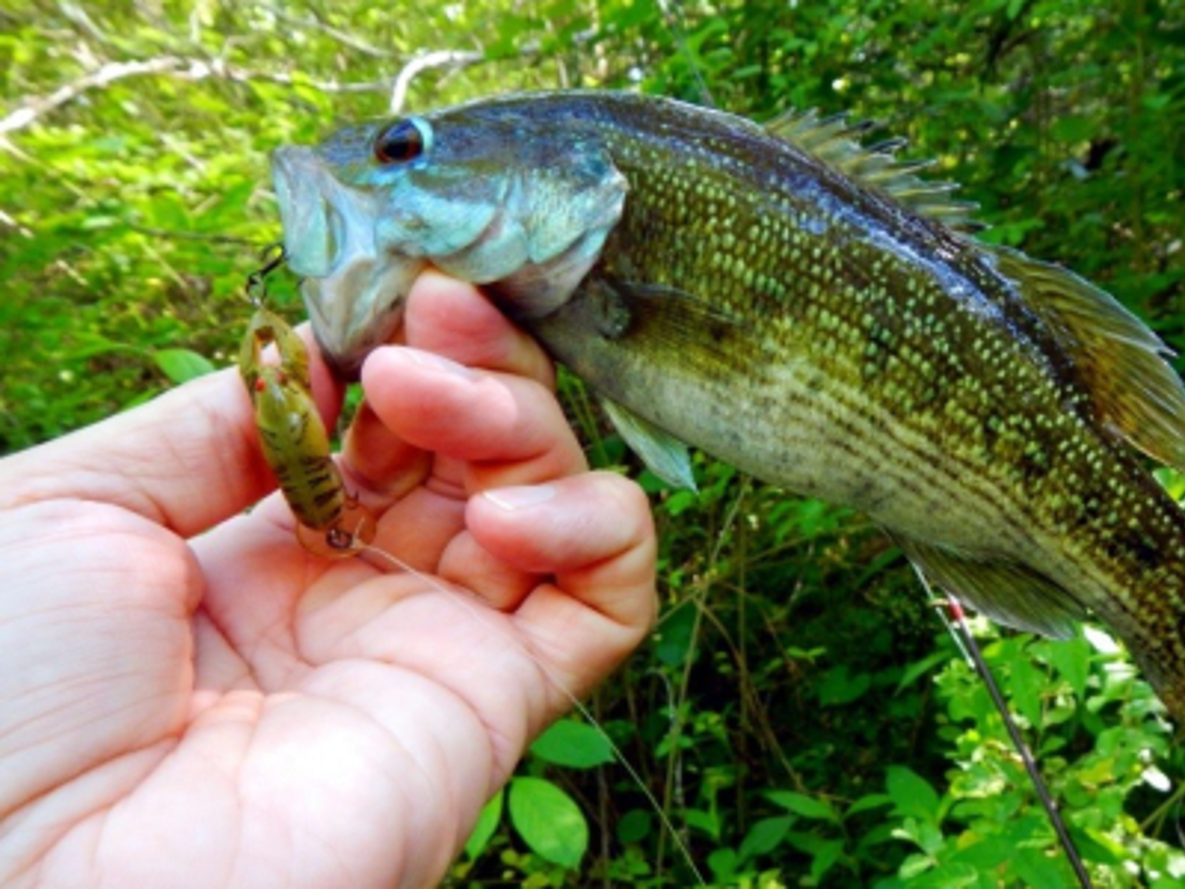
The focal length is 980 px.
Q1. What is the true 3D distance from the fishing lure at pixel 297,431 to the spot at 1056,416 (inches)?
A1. Somewhere around 5.8in.

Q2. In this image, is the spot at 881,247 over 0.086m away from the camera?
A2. Yes.

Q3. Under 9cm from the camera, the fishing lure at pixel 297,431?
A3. No.

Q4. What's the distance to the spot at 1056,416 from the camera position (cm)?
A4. I'd estimate 20.4cm.

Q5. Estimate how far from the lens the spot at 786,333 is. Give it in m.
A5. Maybe 0.200m.

